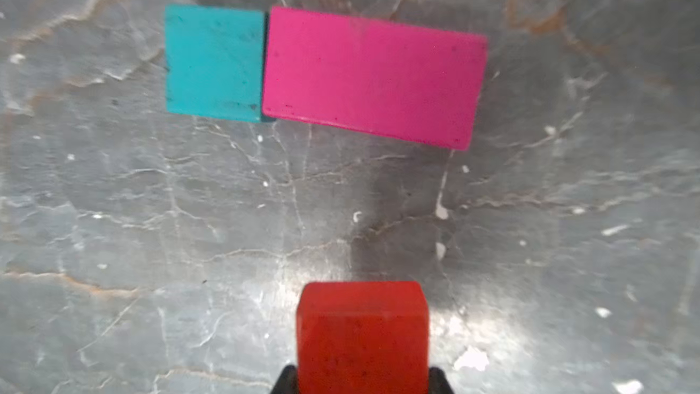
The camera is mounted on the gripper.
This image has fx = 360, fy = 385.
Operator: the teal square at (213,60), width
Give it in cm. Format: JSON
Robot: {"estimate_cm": 3.0}
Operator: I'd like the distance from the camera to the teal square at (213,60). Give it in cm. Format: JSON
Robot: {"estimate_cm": 10.7}
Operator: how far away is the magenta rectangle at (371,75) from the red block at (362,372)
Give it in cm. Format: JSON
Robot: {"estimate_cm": 7.0}
